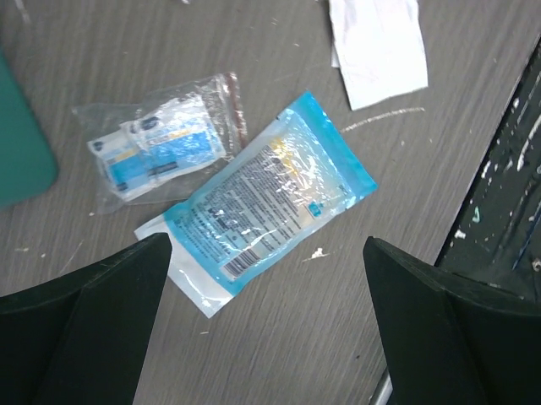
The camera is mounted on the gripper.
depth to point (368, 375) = 0.302 m
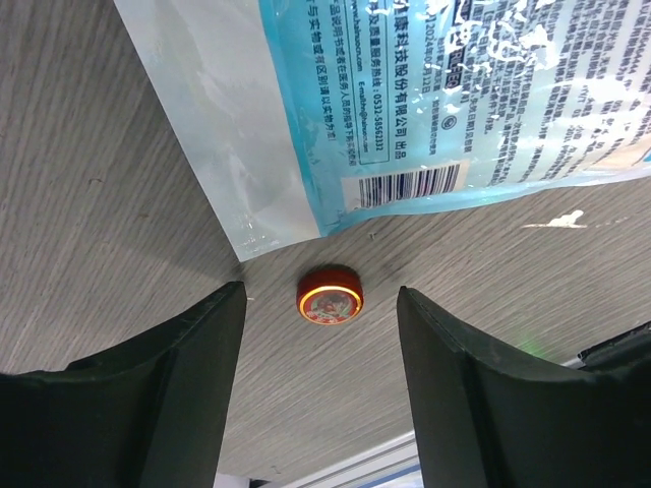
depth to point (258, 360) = 0.195 m
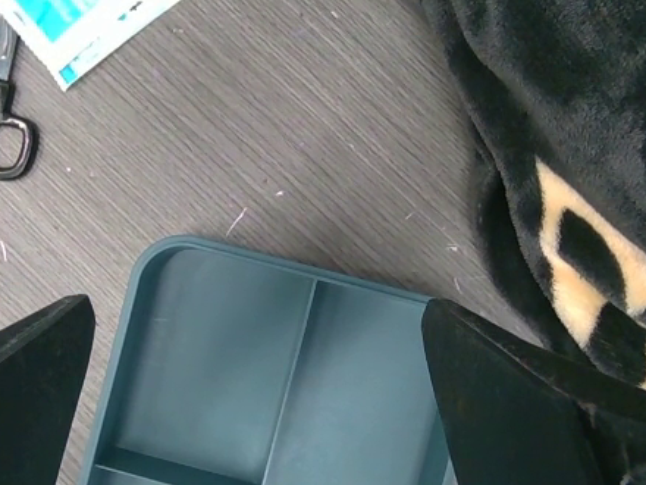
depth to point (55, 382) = 0.120 m
